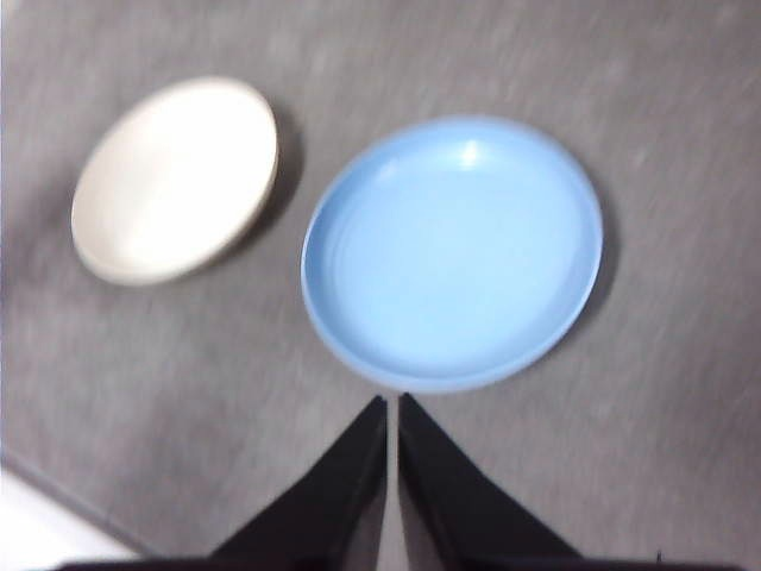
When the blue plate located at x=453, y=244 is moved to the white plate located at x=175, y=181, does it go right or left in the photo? left
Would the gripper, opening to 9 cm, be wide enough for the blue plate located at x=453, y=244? no
